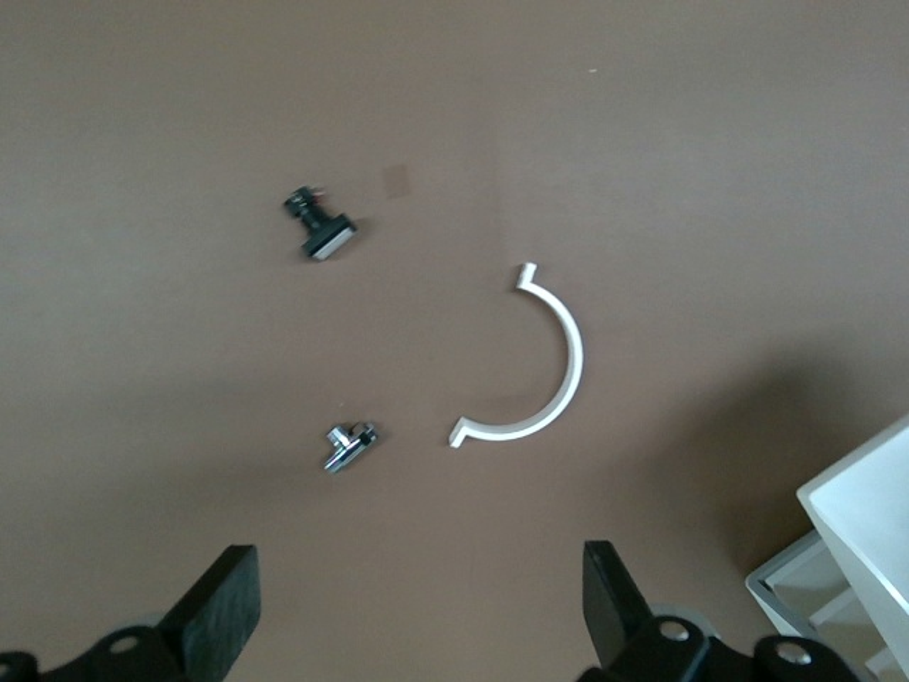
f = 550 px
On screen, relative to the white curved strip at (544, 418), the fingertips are lower.
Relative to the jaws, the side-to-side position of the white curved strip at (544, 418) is 9 centimetres to the right.
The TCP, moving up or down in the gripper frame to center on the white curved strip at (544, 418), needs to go 4 centimetres down.
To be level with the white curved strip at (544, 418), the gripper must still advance 38 centimetres.
